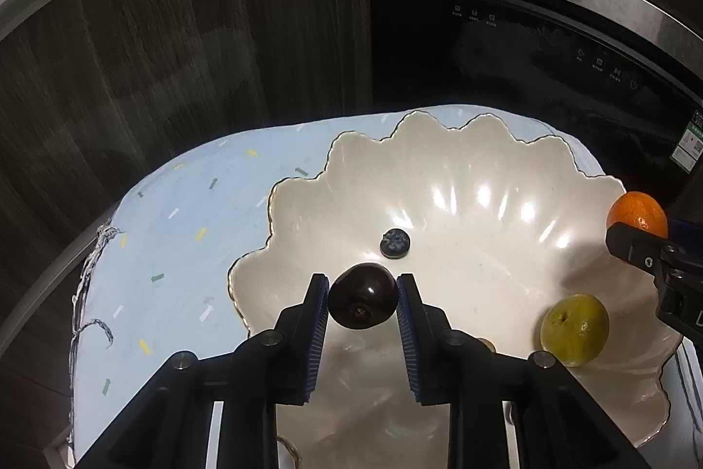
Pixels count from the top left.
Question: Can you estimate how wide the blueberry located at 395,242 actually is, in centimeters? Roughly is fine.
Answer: 2

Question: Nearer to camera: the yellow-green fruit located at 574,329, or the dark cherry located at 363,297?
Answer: dark cherry

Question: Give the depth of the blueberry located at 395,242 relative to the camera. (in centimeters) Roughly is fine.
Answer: 21

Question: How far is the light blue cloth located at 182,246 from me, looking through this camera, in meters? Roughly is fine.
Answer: 0.23

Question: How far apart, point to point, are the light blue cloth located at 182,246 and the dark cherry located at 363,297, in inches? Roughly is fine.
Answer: 8

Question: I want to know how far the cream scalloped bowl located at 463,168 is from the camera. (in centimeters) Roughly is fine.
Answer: 23

